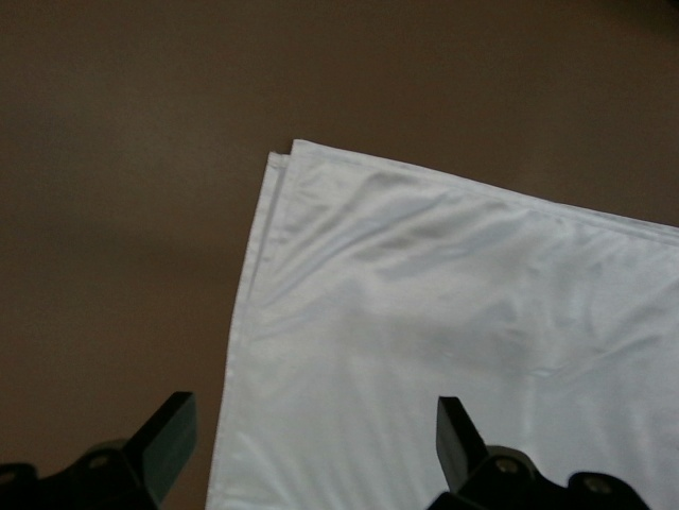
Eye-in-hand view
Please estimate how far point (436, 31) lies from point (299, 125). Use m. Approx. 0.136 meters.
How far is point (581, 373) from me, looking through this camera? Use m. Approx. 0.384 meters.
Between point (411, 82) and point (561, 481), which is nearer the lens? Point (411, 82).
